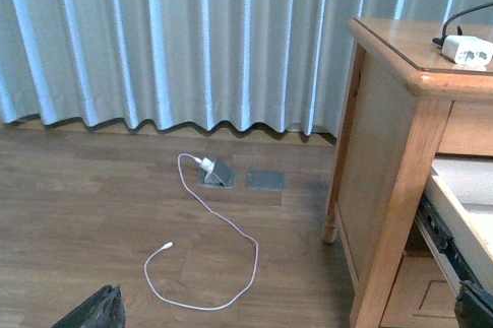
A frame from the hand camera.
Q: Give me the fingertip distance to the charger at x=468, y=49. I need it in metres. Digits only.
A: 0.45
